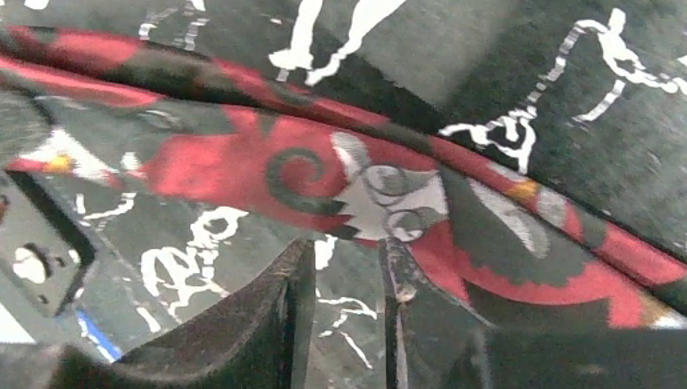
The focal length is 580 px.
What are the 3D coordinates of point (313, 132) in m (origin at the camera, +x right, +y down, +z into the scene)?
(-0.007, -0.015, 0.139)

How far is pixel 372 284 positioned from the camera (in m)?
0.19

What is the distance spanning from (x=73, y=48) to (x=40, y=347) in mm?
110

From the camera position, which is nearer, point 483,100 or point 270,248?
point 483,100

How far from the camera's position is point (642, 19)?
0.380ft

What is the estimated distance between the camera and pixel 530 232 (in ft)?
0.45

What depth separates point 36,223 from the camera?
10.78 inches

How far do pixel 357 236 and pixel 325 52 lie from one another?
0.169 ft

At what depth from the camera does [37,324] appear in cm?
33.2

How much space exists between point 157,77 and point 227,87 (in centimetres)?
1.6

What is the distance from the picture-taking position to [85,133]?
0.451 ft

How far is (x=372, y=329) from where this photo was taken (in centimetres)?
19.7

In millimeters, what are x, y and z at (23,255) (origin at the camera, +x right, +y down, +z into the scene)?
(-157, 30, 291)

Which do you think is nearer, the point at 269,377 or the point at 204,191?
the point at 269,377

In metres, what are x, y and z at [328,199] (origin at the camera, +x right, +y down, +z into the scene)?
(-0.004, 0.001, 0.145)

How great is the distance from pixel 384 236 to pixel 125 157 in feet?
0.22

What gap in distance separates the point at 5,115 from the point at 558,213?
127mm

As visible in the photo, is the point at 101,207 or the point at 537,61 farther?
the point at 101,207

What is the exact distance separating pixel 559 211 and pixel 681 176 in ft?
0.09

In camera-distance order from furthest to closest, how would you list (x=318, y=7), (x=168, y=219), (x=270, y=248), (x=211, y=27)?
(x=168, y=219) → (x=270, y=248) → (x=211, y=27) → (x=318, y=7)

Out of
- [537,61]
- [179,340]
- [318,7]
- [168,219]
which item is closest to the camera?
[179,340]

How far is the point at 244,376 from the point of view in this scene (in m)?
0.08

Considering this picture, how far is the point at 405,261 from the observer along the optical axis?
0.12 m
